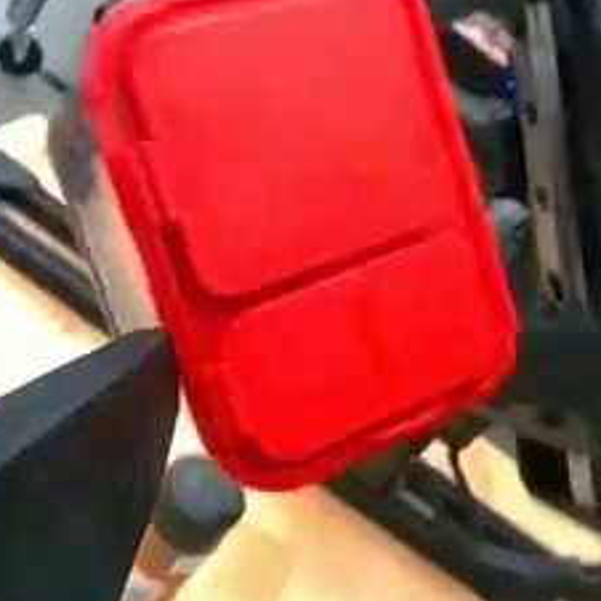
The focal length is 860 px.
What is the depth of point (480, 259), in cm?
12.2
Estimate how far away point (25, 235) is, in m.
0.607
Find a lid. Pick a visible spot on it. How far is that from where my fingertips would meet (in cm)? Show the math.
Where the fingertips would meet: at (475, 374), depth ≈ 11.0 cm
Lid: at (277, 139), depth ≈ 11.1 cm
Ahead = object depth − fingertip depth = 11.1 − 11.0 = 0.1 cm
Right of the fingertips ≈ -2.5 cm
Down from the fingertips ≈ -3.0 cm
Total distance = √(ahead² + right² + down²) = √(0.1² + (-2.5)² + (-3.0)²) = 3.9 cm
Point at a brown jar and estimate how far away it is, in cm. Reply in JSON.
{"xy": [203, 498], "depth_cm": 41.2}
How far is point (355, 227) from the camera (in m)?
0.114
